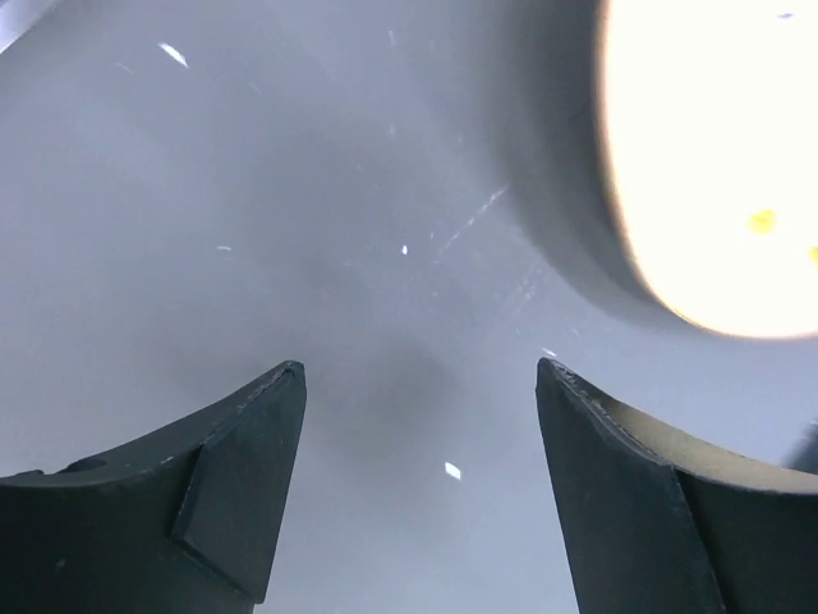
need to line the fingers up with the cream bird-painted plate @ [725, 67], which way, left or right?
Right, as far as I can tell.
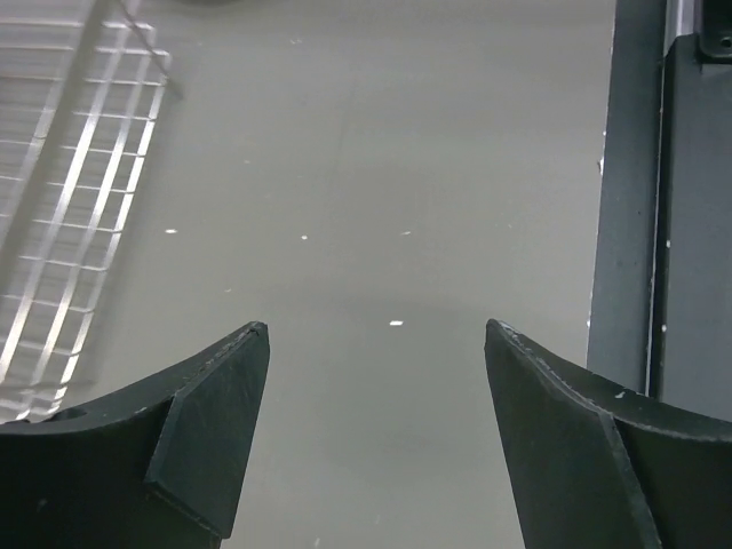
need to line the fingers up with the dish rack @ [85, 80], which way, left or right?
Left, as far as I can tell.
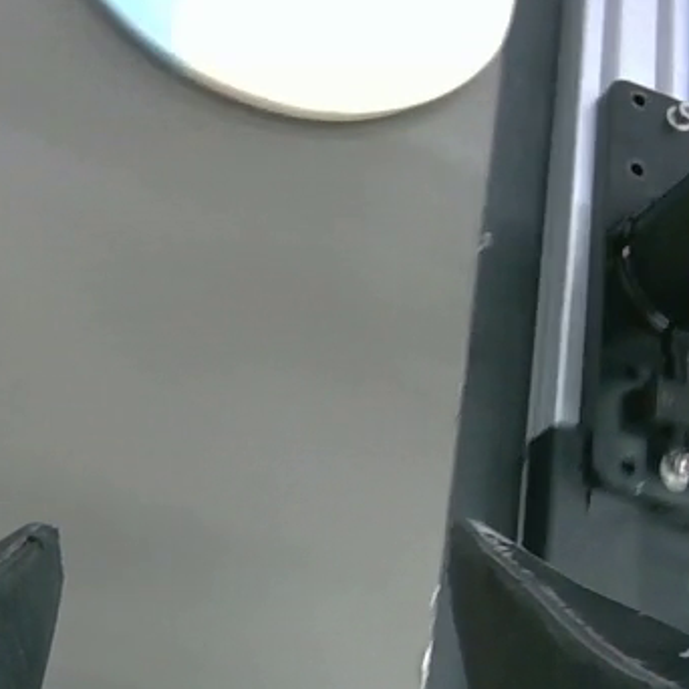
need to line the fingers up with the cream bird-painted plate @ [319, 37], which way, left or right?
Right, as far as I can tell.
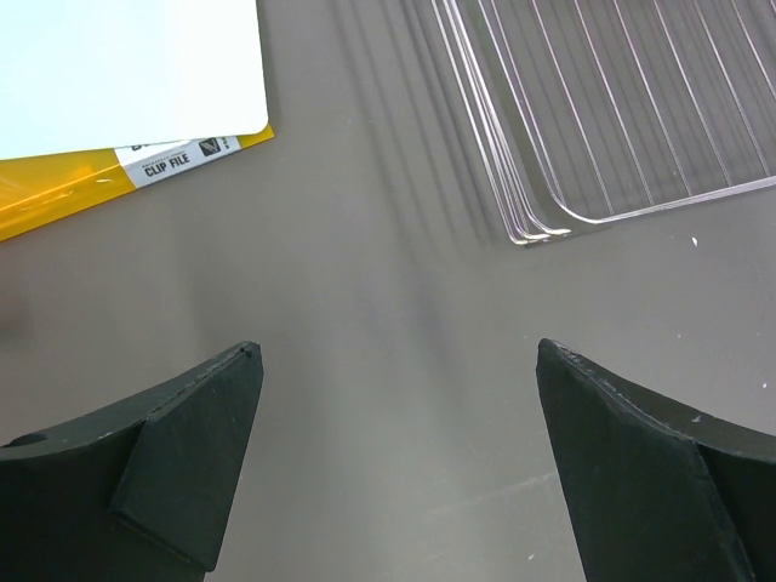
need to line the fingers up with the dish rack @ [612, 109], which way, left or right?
Right, as far as I can tell.
